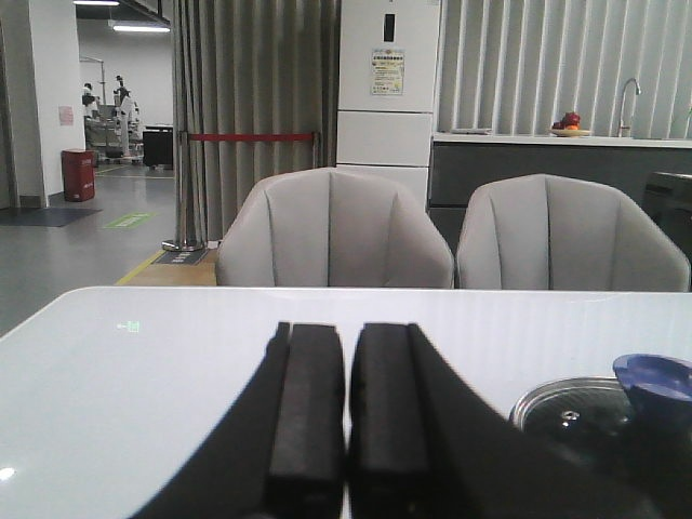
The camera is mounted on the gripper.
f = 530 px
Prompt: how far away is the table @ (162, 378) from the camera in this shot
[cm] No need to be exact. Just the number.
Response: 57

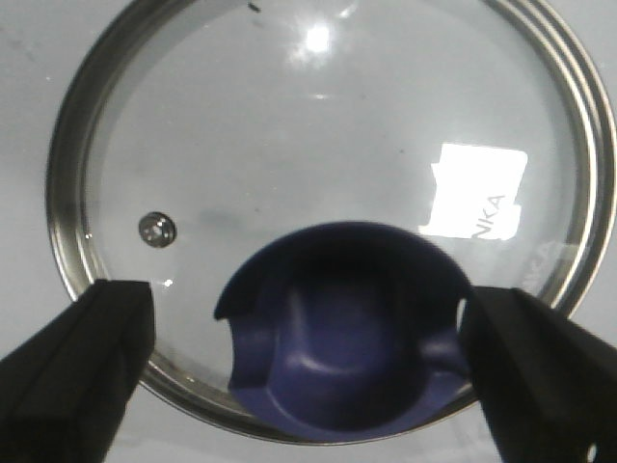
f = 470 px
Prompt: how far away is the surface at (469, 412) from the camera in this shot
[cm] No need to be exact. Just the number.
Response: 19

